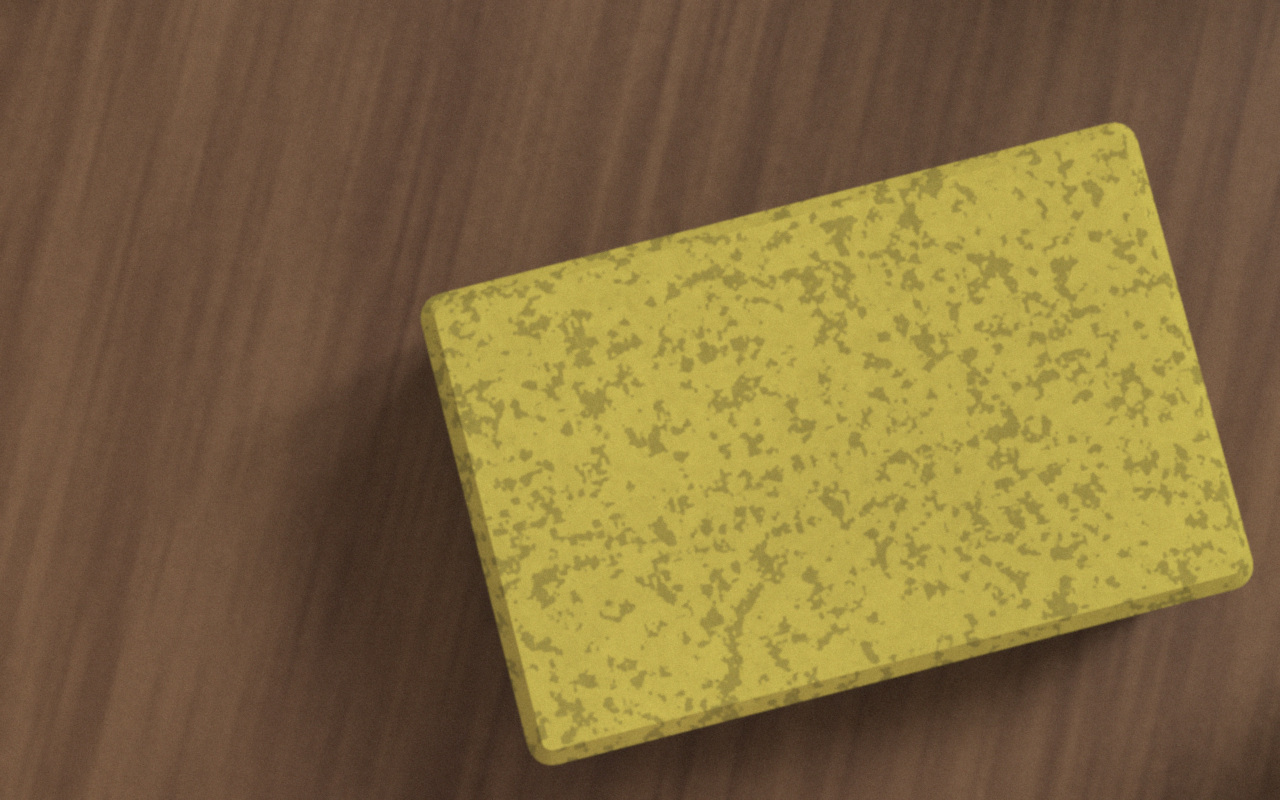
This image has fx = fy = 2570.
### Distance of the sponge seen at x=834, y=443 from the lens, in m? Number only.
0.329

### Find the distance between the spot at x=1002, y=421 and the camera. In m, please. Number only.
0.330

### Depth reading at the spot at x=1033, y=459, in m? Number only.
0.329

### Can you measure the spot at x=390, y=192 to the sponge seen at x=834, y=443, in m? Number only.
0.082

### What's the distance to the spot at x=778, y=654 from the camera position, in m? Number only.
0.327

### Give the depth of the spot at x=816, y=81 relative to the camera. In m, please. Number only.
0.372

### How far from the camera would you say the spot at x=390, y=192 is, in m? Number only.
0.371

